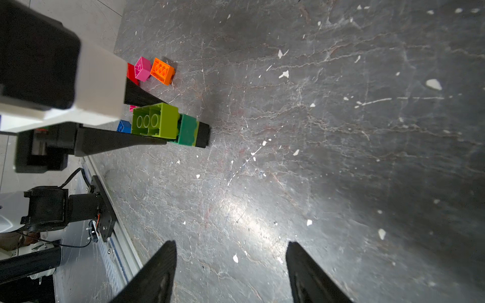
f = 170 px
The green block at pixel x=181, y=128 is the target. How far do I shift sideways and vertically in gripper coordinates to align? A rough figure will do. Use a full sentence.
The alignment correction needed for the green block at pixel x=181, y=128 in the end effector's frame is 6 cm left and 2 cm up.
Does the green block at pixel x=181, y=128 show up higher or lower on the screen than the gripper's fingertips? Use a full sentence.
The green block at pixel x=181, y=128 is higher in the image.
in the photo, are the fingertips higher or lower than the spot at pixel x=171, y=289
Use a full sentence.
The fingertips are higher in the photo.
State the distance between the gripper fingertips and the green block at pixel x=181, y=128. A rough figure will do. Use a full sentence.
Measured at the fingertips, my distance to the green block at pixel x=181, y=128 is 14 cm.
